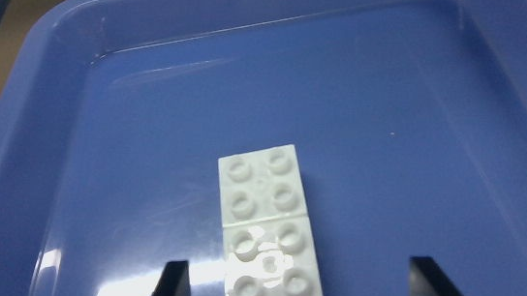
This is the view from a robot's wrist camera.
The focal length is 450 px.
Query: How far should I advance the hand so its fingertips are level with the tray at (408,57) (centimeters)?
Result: 8.3 cm forward.
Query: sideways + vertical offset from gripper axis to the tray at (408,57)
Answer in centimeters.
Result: The gripper should go 6.3 cm right and 7.9 cm up.
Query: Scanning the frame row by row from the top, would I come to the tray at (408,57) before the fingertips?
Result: Yes.
